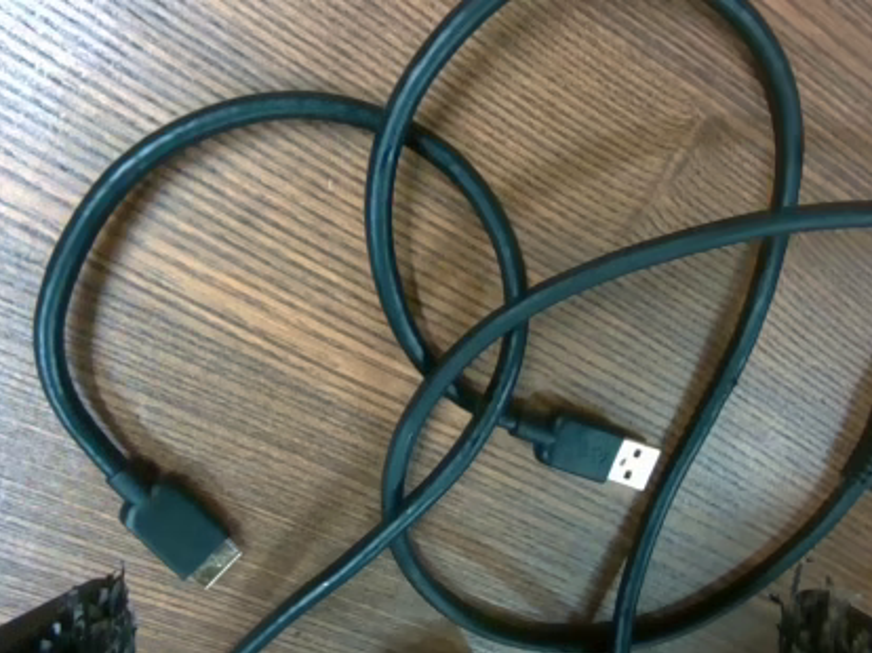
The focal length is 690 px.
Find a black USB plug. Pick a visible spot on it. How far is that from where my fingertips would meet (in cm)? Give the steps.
Where the fingertips would meet: at (458, 622), depth ~ 9.5 cm
Black USB plug: at (165, 517), depth ~ 15.4 cm
Forward = object depth - fingertip depth = 15.4 - 9.5 = 5.9 cm
Right of the fingertips ~ -6.7 cm
Down from the fingertips ~ -0.3 cm
Total distance = sqrt(forward**2 + right**2 + down**2) = sqrt(5.9**2 + (-6.7)**2 + (-0.3)**2) = 8.9 cm
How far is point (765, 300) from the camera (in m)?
0.168
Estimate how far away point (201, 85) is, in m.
0.137
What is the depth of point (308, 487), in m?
0.167
